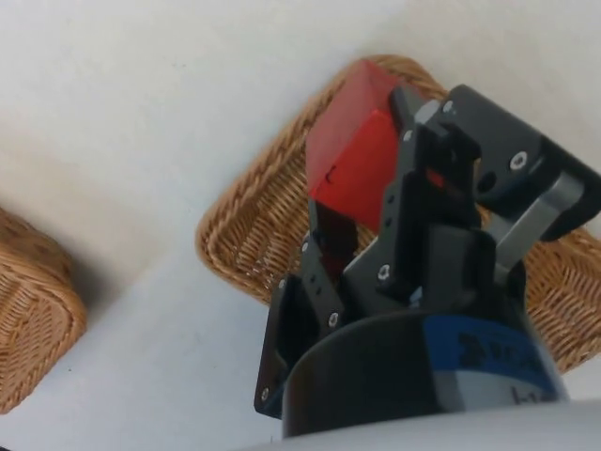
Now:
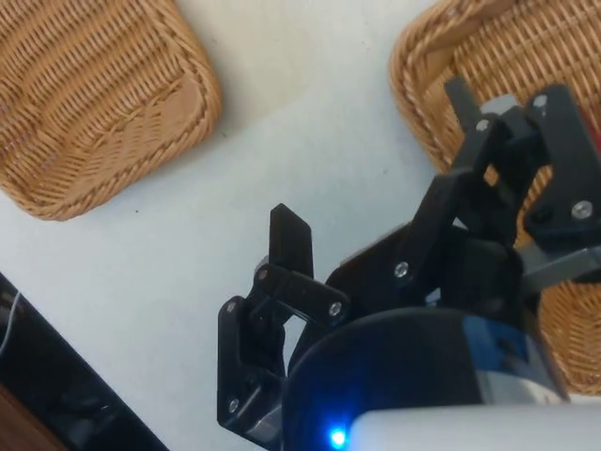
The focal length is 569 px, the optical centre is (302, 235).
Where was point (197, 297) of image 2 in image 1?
[149, 415]
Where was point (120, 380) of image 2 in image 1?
out of view
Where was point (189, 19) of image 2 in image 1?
[44, 231]
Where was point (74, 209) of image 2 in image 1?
[10, 404]
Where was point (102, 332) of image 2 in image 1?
out of view
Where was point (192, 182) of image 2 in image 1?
[104, 338]
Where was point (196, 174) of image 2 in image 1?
[104, 331]
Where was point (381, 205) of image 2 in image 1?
[261, 313]
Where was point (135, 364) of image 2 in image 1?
out of view
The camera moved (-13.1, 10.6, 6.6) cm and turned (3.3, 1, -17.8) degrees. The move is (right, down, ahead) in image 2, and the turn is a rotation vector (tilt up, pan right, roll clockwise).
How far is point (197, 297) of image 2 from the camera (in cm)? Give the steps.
Same point in image 1: (149, 415)
Lens distortion: small
Corrected for the turn = (149, 415) rotated by (-3.3, -1, 17.8) degrees = (82, 394)
Parallax in x = 82 - 197 = -115 px
Pixels from centre = 82 - 302 = -220 px
Depth = (focal length * move right - pixels from centre * move ahead) / parallax = (569 * (-13.1) - (-220) * 6.6) / (-115) = (-7453.9 - (-1452)) / (-115) = -6001.9 / (-115) = 52.2 cm
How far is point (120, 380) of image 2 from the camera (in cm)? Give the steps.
Same point in image 1: out of view, so can't triangulate
Depth by eye ≈ 61.4 cm
